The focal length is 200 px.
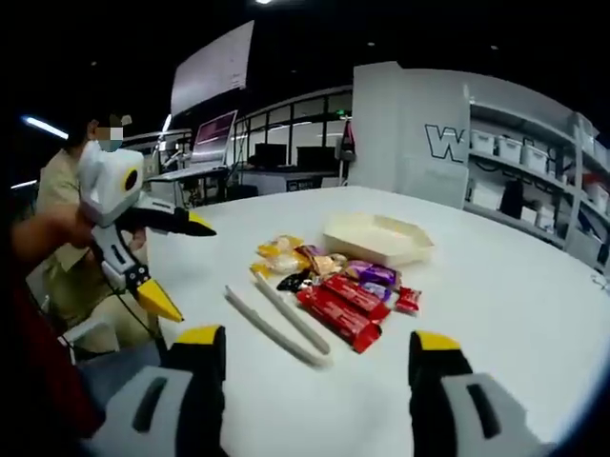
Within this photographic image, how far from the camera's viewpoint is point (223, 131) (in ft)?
2.27

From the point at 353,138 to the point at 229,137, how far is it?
89.38 inches

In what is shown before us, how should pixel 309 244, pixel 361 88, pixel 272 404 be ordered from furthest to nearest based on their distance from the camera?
1. pixel 361 88
2. pixel 309 244
3. pixel 272 404

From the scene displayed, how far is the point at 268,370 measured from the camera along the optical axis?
0.13m

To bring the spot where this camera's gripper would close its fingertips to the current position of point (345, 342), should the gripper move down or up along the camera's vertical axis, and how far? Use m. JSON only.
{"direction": "down", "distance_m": 0.039}

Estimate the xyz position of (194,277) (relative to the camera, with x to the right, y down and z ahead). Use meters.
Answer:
(-0.170, 0.053, 0.242)

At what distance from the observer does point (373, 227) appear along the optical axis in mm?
453

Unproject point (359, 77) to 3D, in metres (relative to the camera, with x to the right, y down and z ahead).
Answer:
(0.642, -2.365, 2.142)

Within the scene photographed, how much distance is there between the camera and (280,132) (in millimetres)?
4064

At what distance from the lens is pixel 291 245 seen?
0.33 metres

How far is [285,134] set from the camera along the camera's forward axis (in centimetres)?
400.8

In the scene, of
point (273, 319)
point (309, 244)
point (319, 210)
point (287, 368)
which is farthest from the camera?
point (319, 210)

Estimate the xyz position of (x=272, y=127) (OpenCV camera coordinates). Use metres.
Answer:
(-1.042, -2.710, 4.166)

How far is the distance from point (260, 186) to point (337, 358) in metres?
2.60

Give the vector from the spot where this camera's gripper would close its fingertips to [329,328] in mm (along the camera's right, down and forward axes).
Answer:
(2, 32, 54)

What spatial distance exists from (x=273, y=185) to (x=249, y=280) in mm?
2291

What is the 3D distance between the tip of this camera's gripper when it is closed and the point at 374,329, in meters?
0.07

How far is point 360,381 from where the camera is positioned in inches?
4.97

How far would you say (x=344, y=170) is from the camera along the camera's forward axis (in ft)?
9.05

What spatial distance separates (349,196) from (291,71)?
3.30m

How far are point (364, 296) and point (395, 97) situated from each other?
2855mm

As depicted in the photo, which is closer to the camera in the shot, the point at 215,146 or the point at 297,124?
the point at 215,146

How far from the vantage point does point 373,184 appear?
2.60m

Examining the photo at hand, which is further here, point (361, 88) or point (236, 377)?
point (361, 88)

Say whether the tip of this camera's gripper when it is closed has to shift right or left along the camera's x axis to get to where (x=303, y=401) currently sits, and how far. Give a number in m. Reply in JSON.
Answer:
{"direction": "left", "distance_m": 0.020}

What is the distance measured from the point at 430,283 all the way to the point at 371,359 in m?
0.17

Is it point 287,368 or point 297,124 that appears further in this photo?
point 297,124
